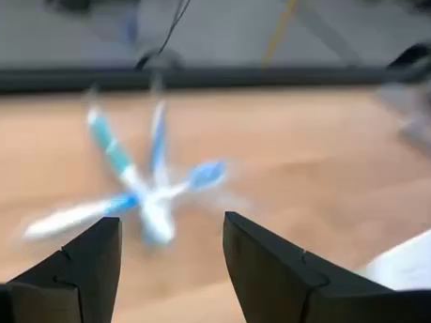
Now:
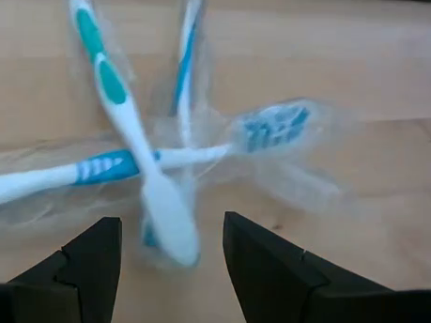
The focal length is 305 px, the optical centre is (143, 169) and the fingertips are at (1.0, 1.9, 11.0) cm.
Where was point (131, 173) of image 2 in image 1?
[133, 203]
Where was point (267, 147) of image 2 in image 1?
[204, 184]
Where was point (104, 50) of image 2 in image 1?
[113, 140]
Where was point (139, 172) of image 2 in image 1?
[137, 204]
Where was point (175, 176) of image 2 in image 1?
[159, 203]
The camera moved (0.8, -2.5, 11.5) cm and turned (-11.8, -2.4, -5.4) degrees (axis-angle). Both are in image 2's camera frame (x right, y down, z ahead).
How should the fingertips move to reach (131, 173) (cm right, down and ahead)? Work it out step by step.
Same point in image 1: (133, 203)
Lens distortion: small
Corrected for the turn = (133, 203) rotated by (11.8, 2.4, 5.4) degrees = (146, 140)
Parallax in y = 140 - 173 = -33 px
Pixels from centre = 140 - 169 = -29 px
Depth = (focal length * move down - pixels from centre * move ahead) / parallax = (305 * (-2.5) - (-29) * 11.5) / (-33) = (-762.5 - (-333.5)) / (-33) = -429 / (-33) = 13.0 cm
Right of the camera = (x - centre x) * depth / focal length = (131 - 143) * 13.0 / 305 = -0.5 cm
Down from the camera = (y - centre y) * depth / focal length = (173 - 169) * 13.0 / 305 = 0.2 cm
From the fingertips = (right, down, depth) - fingertips = (-0.5, 0.2, 13.0) - (1.0, 1.9, 11.0) = (-1.5, -1.7, 2.0) cm
Between the fingers? no
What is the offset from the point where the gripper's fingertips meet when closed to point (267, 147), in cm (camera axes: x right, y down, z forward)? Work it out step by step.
Same point in image 1: (204, 184)
Lens distortion: small
Corrected for the turn = (204, 184) rotated by (11.8, 2.4, 5.4) degrees = (219, 127)
Parallax in x = 219 - 267 = -48 px
Pixels from centre = 219 - 143 = 76 px
Depth = (focal length * move right - pixels from centre * move ahead) / parallax = (305 * 0.8 - 76 * 11.5) / (-48) = (244 - 874) / (-48) = -630 / (-48) = 13.1 cm
Right of the camera = (x - centre x) * depth / focal length = (267 - 143) * 13.1 / 305 = 5.3 cm
Down from the camera = (y - centre y) * depth / focal length = (147 - 169) * 13.1 / 305 = -0.9 cm
From the fingertips = (right, down, depth) - fingertips = (5.3, -0.9, 13.1) - (1.0, 1.9, 11.0) = (4.3, -2.8, 2.1) cm
Between the fingers? no
